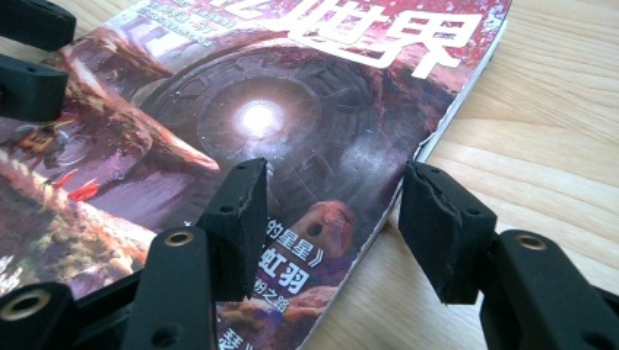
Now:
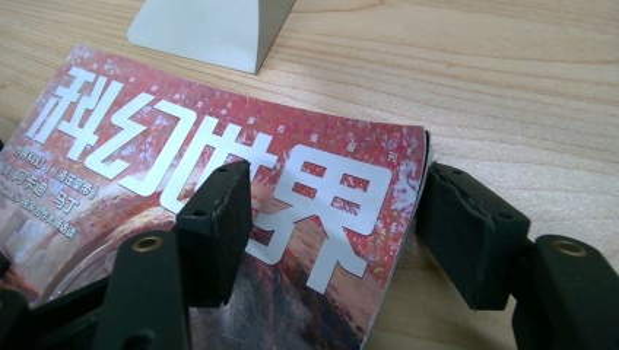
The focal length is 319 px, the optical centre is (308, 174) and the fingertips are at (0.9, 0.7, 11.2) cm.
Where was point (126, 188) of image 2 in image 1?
[259, 25]
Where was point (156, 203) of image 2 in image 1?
[284, 36]
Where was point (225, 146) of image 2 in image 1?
[345, 11]
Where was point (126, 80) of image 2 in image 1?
out of view
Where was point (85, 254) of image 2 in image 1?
[218, 56]
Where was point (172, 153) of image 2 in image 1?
[300, 12]
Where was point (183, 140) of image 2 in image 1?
[310, 7]
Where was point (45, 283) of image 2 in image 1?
[180, 69]
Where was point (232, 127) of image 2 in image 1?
[352, 3]
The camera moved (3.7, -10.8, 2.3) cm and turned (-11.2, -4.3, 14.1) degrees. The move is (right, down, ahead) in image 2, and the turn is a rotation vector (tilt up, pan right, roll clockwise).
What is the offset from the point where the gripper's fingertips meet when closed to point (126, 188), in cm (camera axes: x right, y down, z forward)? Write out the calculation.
Same point in image 1: (259, 25)
Lens distortion: small
Without the rotation = (259, 25) rotated by (11.2, 4.3, -14.1) degrees = (232, -40)
Shift in y = -40 - 188 = -228 px
Pixels from centre = -40 - 174 = -214 px
Depth = (focal length * move down - pixels from centre * move ahead) / shift = (319 * (-10.8) - (-214) * 2.3) / (-228) = (-3445.2 - (-492.2)) / (-228) = -2953 / (-228) = 13.0 cm
Right of the camera = (x - centre x) * depth / focal length = (126 - 308) * 13.0 / 319 = -7.4 cm
Down from the camera = (y - centre y) * depth / focal length = (188 - 174) * 13.0 / 319 = 0.6 cm
Offset = (right, down, depth) - fingertips = (-7.4, 0.6, 13.0) - (0.9, 0.7, 11.2) = (-8.3, -0.1, 1.8) cm
Between the fingers? no
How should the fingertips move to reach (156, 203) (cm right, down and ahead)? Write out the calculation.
Same point in image 1: (284, 36)
Lens distortion: small
Without the rotation = (284, 36) rotated by (11.2, 4.3, -14.1) degrees = (262, -35)
Shift in y = -35 - 203 = -238 px
Pixels from centre = -35 - 174 = -209 px
Depth = (focal length * move down - pixels from centre * move ahead) / shift = (319 * (-10.8) - (-209) * 2.3) / (-238) = (-3445.2 - (-480.7)) / (-238) = -2964.5 / (-238) = 12.5 cm
Right of the camera = (x - centre x) * depth / focal length = (156 - 308) * 12.5 / 319 = -6.0 cm
Down from the camera = (y - centre y) * depth / focal length = (203 - 174) * 12.5 / 319 = 1.1 cm
Offset = (right, down, depth) - fingertips = (-6.0, 1.1, 12.5) - (0.9, 0.7, 11.2) = (-6.9, 0.4, 1.3) cm
Between the fingers? no
